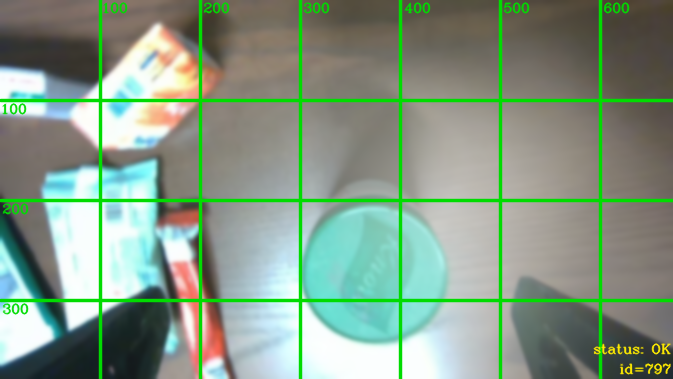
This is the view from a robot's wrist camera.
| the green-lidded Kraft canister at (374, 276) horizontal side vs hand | right |
